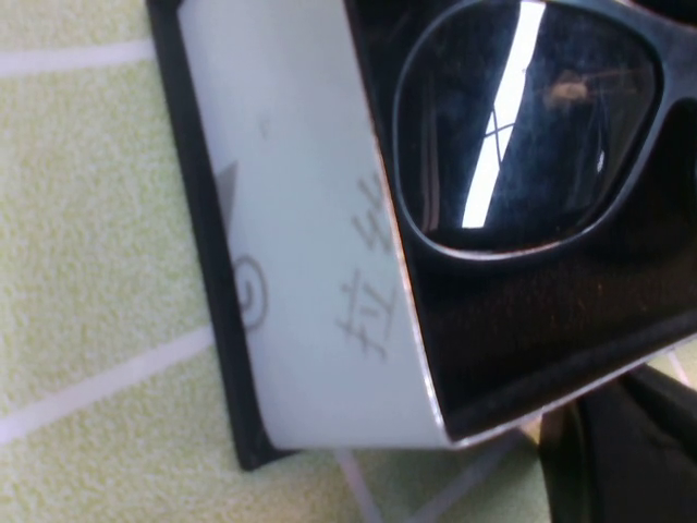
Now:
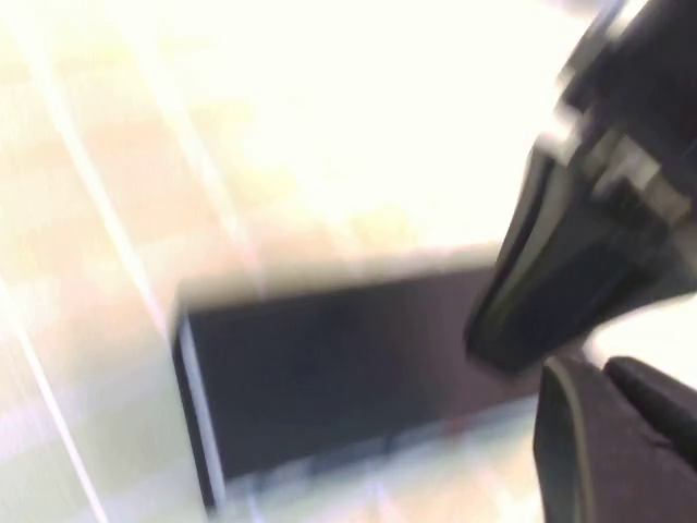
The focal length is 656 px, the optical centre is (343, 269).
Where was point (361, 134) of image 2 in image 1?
out of view
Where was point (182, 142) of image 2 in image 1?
out of view
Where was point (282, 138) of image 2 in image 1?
out of view
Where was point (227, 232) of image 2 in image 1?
out of view
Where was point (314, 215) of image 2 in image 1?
out of view
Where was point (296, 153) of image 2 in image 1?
out of view
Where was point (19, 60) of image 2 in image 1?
out of view
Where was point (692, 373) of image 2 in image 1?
out of view
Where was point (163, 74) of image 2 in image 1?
out of view
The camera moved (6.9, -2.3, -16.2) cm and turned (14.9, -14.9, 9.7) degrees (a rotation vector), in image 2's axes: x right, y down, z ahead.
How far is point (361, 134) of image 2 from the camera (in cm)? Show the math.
Same point in image 1: out of view, so can't triangulate
Depth by eye: about 35.7 cm
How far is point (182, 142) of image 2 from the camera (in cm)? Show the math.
Same point in image 1: out of view, so can't triangulate
Depth by eye: about 31.6 cm
